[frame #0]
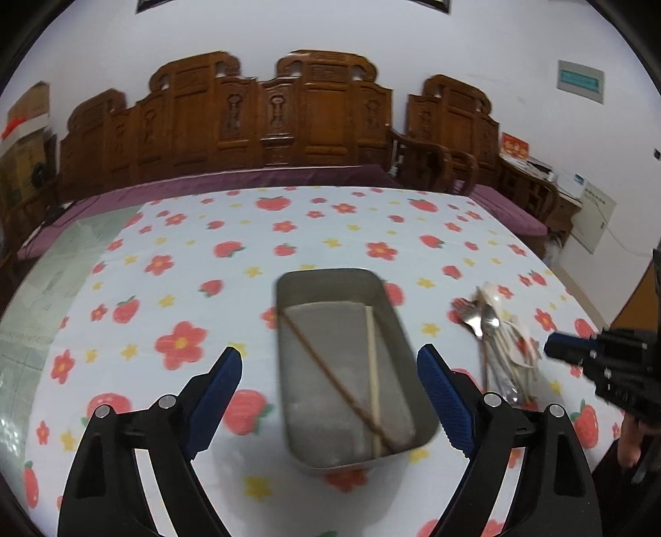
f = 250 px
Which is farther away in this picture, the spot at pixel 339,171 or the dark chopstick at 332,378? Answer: the spot at pixel 339,171
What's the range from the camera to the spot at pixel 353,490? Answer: 0.162 metres
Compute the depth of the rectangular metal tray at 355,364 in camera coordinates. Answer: 0.263 metres
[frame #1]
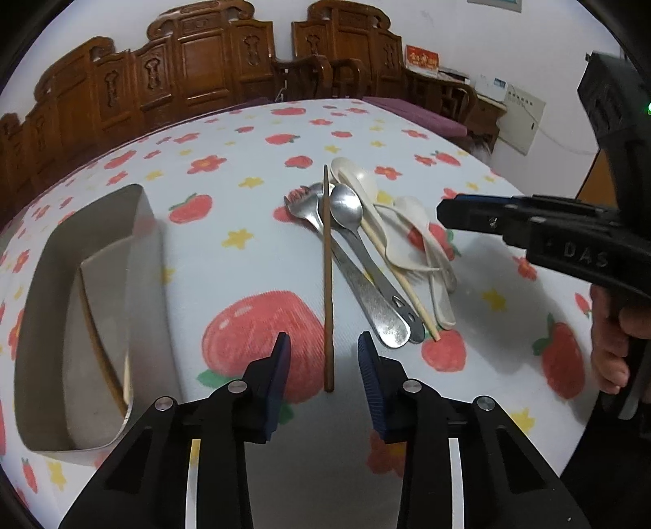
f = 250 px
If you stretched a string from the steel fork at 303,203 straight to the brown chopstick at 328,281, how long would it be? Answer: 0.077 metres
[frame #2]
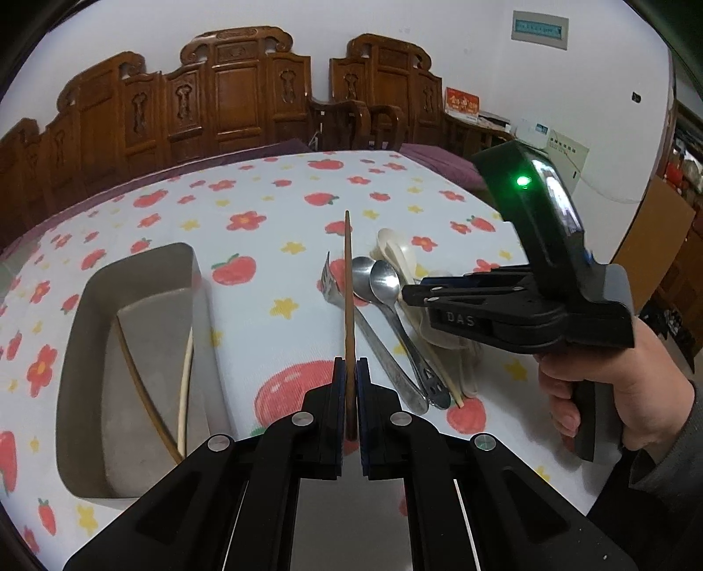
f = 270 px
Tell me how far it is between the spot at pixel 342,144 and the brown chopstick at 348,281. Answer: 0.816 metres
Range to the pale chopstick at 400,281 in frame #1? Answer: 0.179 metres
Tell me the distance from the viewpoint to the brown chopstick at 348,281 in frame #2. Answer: 0.187 metres
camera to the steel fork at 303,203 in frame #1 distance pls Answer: 0.208 metres
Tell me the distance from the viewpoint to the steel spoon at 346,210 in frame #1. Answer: 0.206 metres
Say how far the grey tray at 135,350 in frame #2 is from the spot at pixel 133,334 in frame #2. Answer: 0.021 metres
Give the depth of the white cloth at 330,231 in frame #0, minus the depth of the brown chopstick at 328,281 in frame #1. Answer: 0.295 metres
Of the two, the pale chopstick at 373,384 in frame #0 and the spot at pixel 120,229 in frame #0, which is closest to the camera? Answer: the pale chopstick at 373,384 in frame #0
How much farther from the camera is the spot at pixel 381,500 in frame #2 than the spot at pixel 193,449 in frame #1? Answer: 0.034 metres
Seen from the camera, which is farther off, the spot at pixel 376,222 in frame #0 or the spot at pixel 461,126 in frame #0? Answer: the spot at pixel 461,126 in frame #0
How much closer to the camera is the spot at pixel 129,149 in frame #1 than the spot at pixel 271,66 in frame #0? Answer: 0.543 metres
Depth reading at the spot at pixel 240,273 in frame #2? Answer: 0.267 metres
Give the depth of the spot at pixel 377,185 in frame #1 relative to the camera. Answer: 0.265 metres
